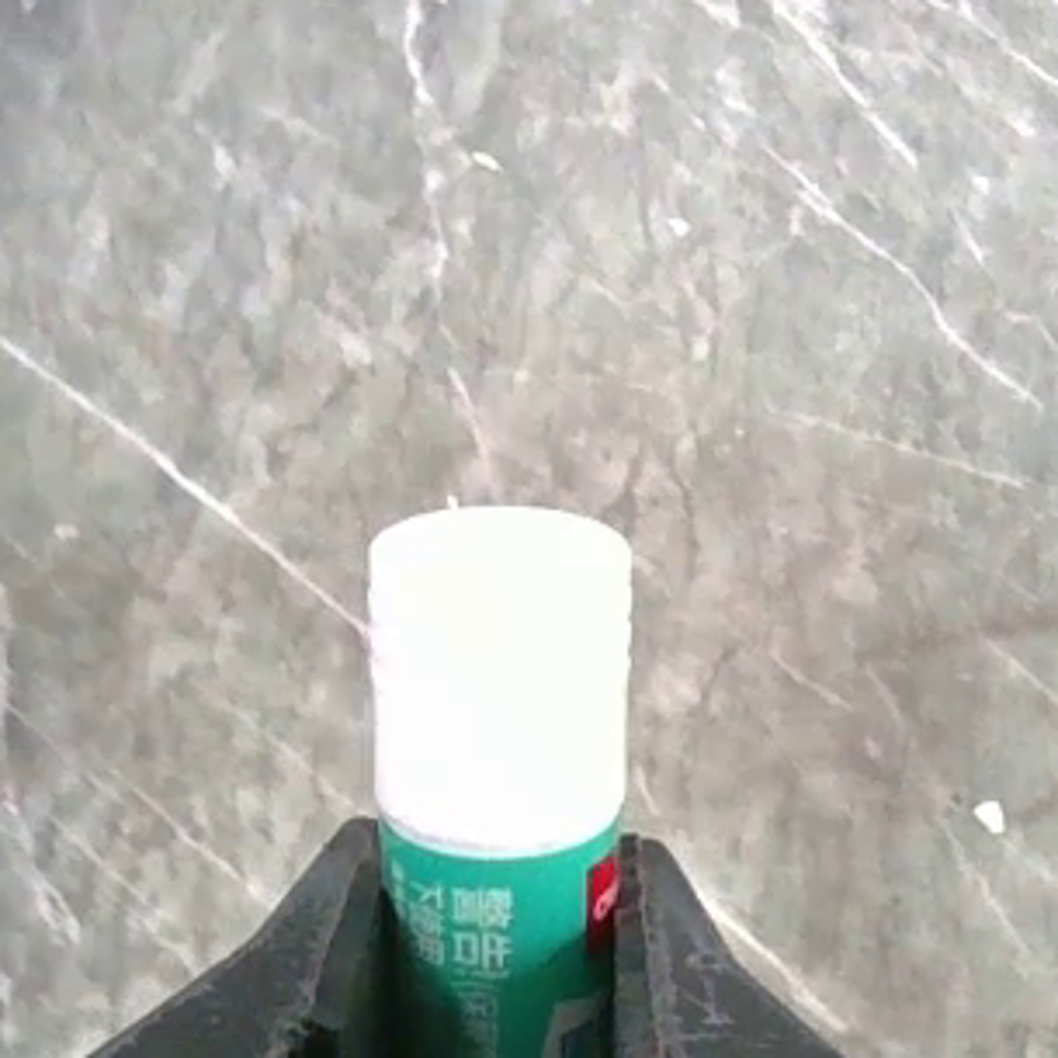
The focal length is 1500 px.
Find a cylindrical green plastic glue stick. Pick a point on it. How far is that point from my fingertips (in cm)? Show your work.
Where the fingertips would meet: pixel (520, 862), depth: about 14.9 cm
Cylindrical green plastic glue stick: pixel (497, 581), depth: about 10.8 cm
Ahead = object depth - fingertip depth = 10.8 - 14.9 = -4.1 cm
Right of the fingertips: about 0.0 cm
Down from the fingertips: about -2.5 cm
Straight-line distance = sqrt(ahead^2 + right^2 + down^2) = sqrt((-4.1)^2 + 0.0^2 + (-2.5)^2) = 4.8 cm
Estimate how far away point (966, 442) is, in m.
0.490
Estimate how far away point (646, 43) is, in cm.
52.9
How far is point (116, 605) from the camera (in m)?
0.406
